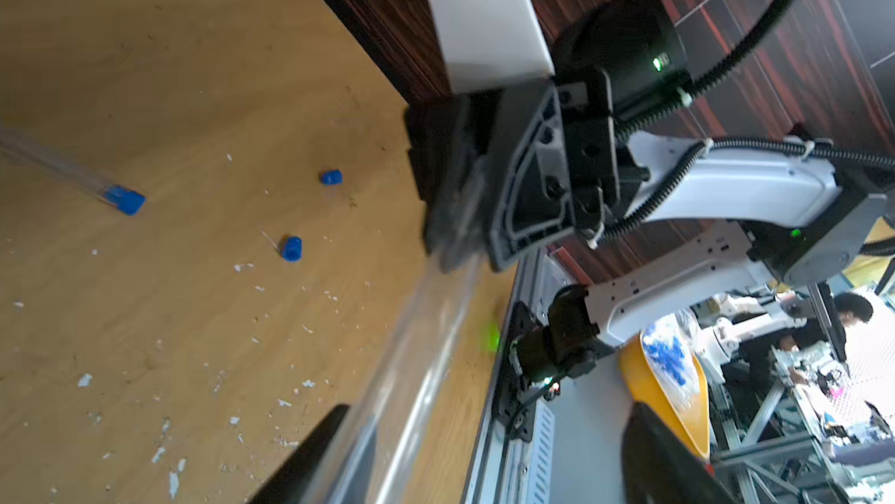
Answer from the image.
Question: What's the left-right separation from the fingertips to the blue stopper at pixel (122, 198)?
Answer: left by 274 mm

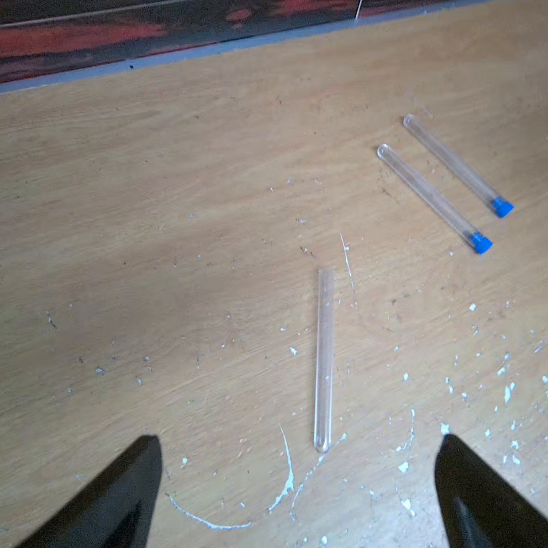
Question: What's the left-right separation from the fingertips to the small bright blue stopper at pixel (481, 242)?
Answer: right by 199 mm

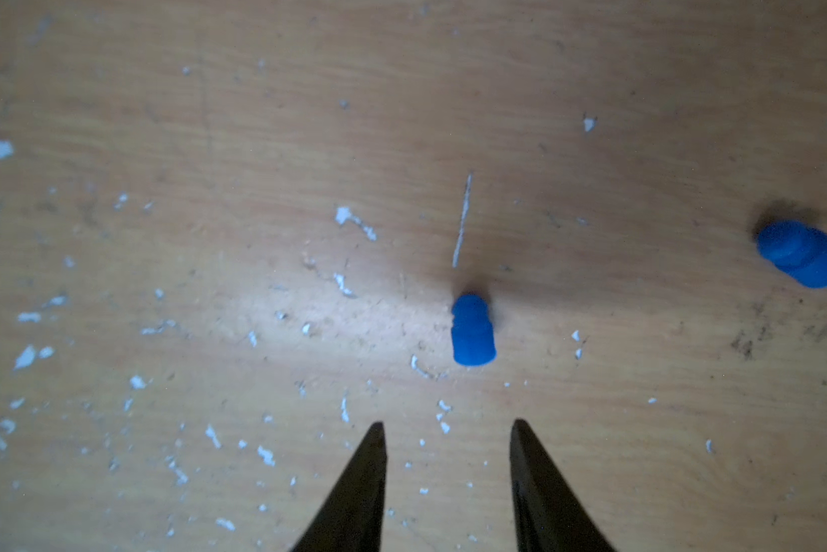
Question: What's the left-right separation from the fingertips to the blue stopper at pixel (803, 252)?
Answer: right by 110 mm

